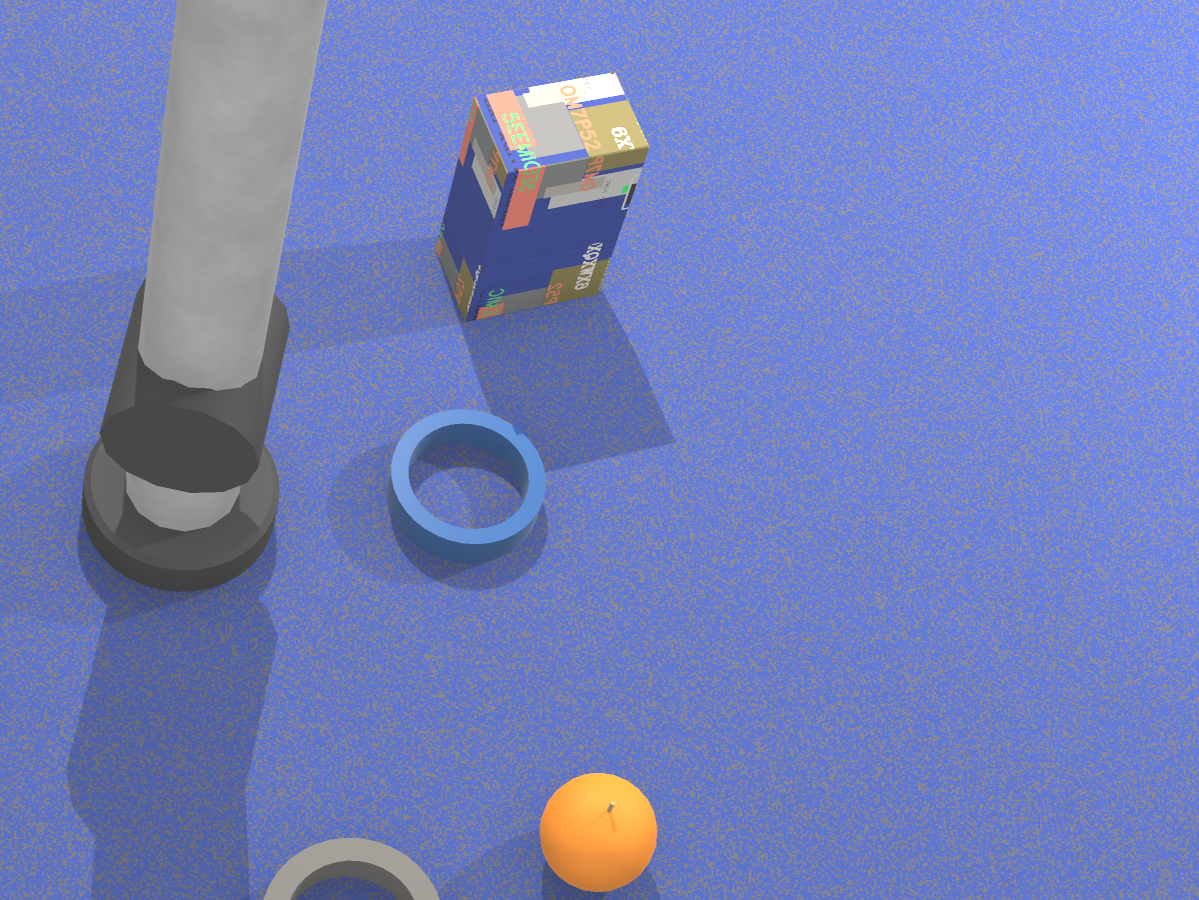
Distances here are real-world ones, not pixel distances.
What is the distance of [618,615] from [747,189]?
1.171 feet

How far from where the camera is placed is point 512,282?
68.48 inches

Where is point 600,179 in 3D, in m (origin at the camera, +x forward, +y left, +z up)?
(1.671, -0.001, 0.168)

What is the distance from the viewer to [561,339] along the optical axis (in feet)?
5.807

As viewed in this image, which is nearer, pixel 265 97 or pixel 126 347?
pixel 265 97

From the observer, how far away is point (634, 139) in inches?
65.33

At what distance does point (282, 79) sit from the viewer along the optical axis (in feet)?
4.112

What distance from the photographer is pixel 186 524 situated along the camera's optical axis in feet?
5.228

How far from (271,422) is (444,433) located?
0.109m

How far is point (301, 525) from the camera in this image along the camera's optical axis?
1659 millimetres

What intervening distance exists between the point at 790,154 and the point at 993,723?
17.57 inches

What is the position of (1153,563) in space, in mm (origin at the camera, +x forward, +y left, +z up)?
(1771, -365, -75)

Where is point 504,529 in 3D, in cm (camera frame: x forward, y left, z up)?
(165.8, 5.9, -4.9)

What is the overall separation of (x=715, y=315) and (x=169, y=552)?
0.423m

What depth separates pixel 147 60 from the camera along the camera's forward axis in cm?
182.1

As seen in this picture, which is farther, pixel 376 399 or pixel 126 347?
pixel 376 399

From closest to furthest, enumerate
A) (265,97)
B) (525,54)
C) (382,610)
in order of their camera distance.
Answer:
(265,97) → (382,610) → (525,54)

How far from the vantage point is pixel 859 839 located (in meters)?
1.623

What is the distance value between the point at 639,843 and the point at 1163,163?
2.359 ft

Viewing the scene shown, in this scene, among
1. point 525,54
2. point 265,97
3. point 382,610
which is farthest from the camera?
point 525,54

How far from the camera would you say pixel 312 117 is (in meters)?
1.824

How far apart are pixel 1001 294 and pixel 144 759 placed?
0.686 metres

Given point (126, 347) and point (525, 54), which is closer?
point (126, 347)
